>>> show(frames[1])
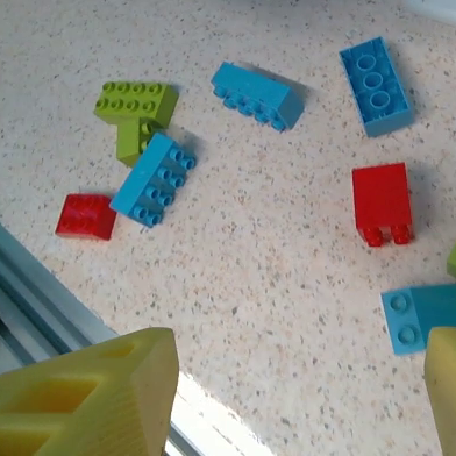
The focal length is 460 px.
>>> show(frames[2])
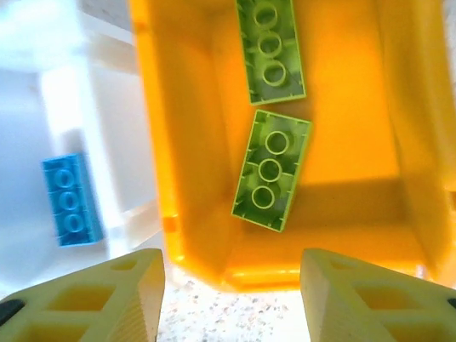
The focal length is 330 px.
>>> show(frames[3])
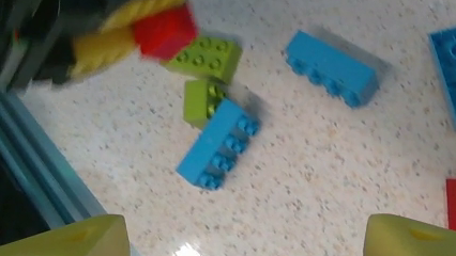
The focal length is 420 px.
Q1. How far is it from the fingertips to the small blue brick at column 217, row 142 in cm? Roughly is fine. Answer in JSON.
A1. {"estimate_cm": 20}

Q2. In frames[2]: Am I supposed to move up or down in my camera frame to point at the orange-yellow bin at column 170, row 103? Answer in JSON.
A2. {"estimate": "up"}

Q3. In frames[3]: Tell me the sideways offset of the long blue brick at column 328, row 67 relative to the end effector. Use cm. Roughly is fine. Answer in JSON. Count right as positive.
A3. {"right_cm": 6}

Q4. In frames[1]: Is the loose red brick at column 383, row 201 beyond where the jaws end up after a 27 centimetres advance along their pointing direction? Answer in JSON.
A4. {"estimate": false}

